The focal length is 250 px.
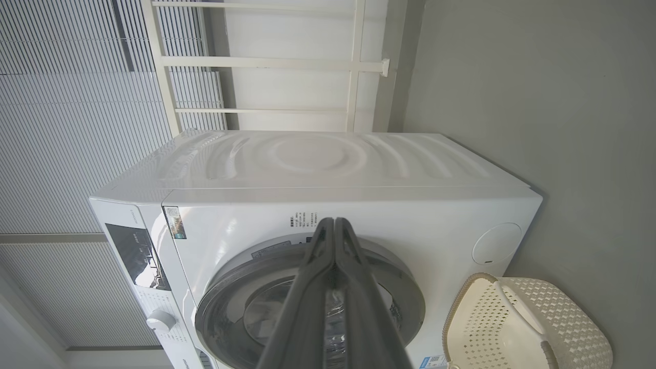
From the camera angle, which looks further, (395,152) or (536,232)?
(395,152)

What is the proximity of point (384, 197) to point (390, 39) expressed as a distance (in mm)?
998

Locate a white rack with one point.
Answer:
[354,66]

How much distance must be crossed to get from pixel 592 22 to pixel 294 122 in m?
1.09

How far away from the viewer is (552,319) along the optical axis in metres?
0.40

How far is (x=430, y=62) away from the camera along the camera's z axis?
92.6 centimetres

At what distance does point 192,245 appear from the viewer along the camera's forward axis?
1.516 feet

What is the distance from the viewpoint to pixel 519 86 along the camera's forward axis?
540mm

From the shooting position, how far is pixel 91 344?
1.98 meters

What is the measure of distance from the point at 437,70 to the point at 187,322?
1.06m

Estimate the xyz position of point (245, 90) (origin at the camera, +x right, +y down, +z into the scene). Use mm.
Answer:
(-386, -548, 1207)

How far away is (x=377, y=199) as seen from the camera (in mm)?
452

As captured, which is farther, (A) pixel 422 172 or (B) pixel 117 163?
(B) pixel 117 163

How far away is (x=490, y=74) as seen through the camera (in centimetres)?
62.8

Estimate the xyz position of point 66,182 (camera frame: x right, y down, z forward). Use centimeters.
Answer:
(-147.2, -13.0, 138.7)

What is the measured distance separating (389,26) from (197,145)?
103.0 centimetres

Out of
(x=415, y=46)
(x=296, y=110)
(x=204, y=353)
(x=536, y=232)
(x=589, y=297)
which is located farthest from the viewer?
(x=296, y=110)

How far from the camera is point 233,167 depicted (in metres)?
0.56
